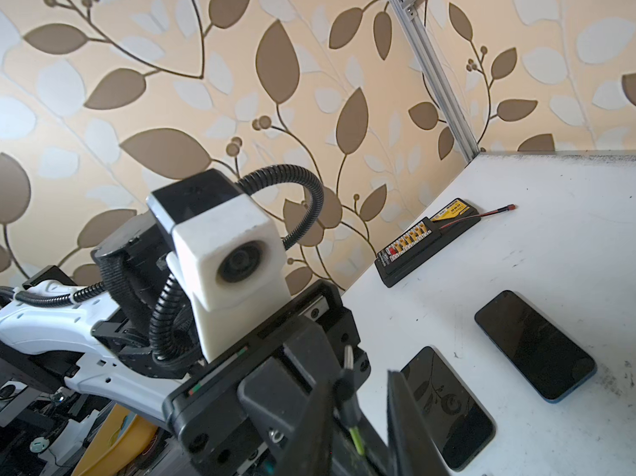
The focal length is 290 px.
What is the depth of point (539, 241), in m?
0.489
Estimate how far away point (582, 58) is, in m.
0.489
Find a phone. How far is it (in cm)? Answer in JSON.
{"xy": [552, 362], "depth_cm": 35.0}
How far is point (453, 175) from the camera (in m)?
0.887
